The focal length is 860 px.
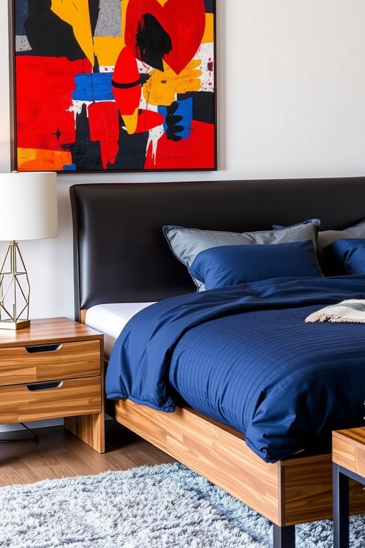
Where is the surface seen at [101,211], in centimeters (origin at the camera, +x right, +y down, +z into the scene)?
(-38, -30, 410)

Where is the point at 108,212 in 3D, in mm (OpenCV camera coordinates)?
(-350, -294, 4112)

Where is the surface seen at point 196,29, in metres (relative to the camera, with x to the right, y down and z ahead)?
(0.07, -1.24, 4.37)

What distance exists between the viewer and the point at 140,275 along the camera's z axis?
4179mm

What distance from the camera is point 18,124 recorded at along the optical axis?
4032 millimetres

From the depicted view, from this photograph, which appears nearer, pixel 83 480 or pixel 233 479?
pixel 233 479

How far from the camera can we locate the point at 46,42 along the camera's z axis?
4.05 meters

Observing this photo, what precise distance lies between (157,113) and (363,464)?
2.52 metres

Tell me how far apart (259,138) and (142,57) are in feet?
2.62

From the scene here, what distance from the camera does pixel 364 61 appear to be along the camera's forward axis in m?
4.86

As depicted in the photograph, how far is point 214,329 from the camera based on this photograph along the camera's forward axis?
9.77 feet

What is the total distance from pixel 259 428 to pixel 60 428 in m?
1.98

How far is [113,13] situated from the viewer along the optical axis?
4.18 m

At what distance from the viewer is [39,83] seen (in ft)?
13.3

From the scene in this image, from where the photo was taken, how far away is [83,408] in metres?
3.71

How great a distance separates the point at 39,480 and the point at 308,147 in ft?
7.81

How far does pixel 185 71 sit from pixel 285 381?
2.34 m

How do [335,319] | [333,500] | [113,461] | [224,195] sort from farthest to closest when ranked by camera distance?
1. [224,195]
2. [113,461]
3. [335,319]
4. [333,500]

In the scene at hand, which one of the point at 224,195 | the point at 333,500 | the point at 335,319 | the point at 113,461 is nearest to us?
the point at 333,500

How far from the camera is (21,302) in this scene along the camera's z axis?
4161 millimetres

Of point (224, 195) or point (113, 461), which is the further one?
point (224, 195)

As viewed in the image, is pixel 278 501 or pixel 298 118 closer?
pixel 278 501

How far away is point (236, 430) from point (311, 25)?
272 cm
